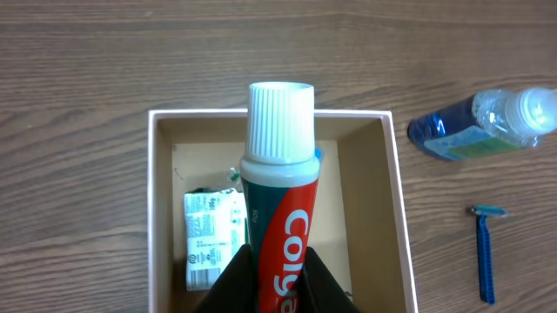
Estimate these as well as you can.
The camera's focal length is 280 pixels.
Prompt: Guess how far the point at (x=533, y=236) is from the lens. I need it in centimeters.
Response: Depth: 37.3 cm.

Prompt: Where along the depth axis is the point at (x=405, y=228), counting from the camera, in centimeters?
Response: It's about 22.4 cm away.

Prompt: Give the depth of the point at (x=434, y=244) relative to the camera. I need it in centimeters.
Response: 33.7 cm, roughly.

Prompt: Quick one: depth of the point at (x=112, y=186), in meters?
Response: I'd estimate 0.269 m.

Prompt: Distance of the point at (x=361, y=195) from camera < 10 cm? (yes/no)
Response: no

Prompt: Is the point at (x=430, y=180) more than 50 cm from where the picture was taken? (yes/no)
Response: no

